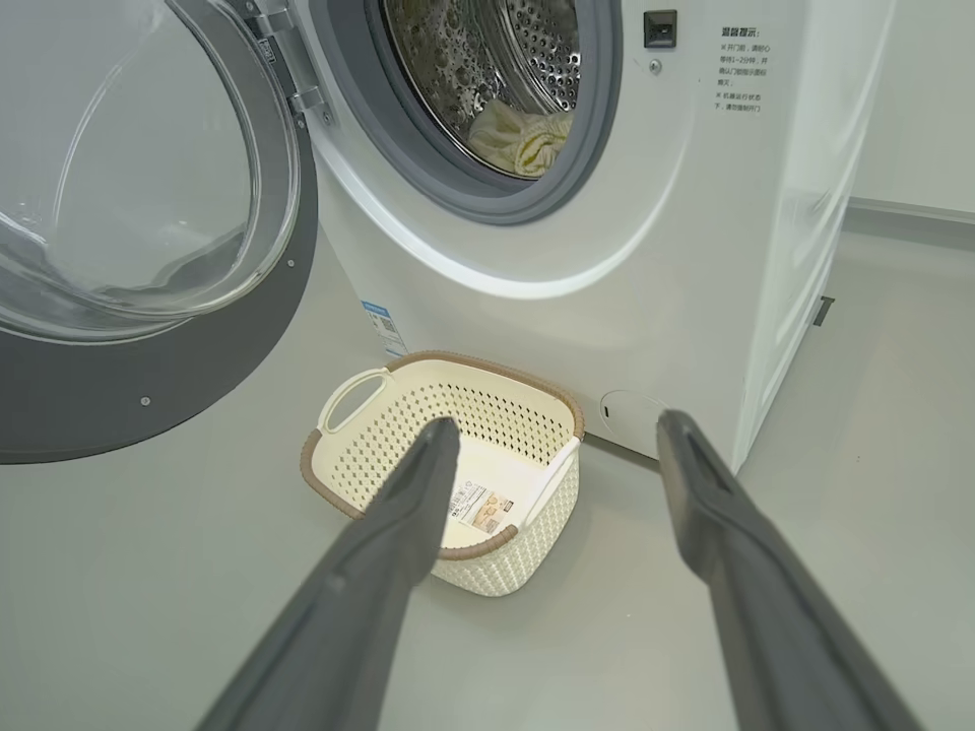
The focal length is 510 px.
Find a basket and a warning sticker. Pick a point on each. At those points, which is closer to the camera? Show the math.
Basket: at (517, 417), depth ≈ 62.5 cm
Warning sticker: at (743, 49), depth ≈ 28.1 cm
Comparison: 28.1 < 62.5
Closer to the camera: warning sticker
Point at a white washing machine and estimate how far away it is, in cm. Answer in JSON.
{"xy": [576, 189], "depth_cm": 43.5}
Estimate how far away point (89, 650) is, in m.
0.55
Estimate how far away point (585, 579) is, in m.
0.54
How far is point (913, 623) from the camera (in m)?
0.46
